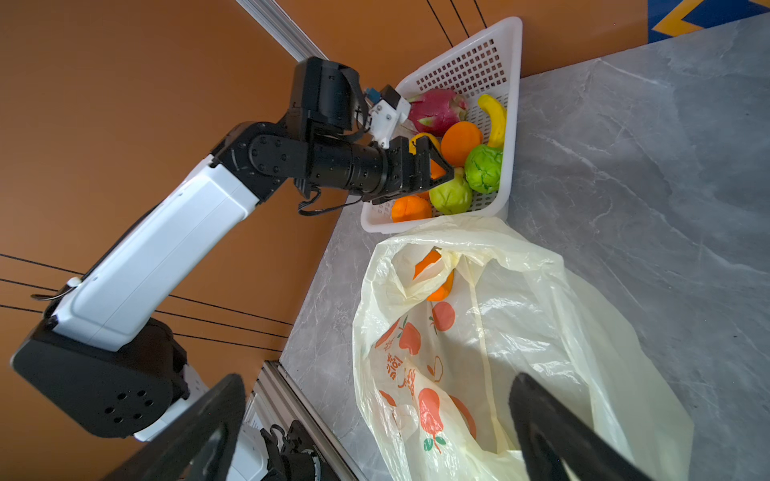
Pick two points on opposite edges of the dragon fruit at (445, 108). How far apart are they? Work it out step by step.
Real span: about 10.8 cm
Edge pixels: (413, 122), (466, 100)
Apparent span = sqrt((466 - 413)^2 + (122 - 100)^2) = 57 px
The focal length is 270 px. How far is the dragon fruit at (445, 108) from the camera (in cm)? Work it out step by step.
Depth = focal length * real span / apparent span = 270 * 10.8 / 57 = 51.2 cm
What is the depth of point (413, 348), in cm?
39.7
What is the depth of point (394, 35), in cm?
57.7
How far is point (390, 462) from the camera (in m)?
0.306
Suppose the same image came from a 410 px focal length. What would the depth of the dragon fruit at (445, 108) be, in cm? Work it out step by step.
Depth = focal length * real span / apparent span = 410 * 10.8 / 57 = 77.7 cm
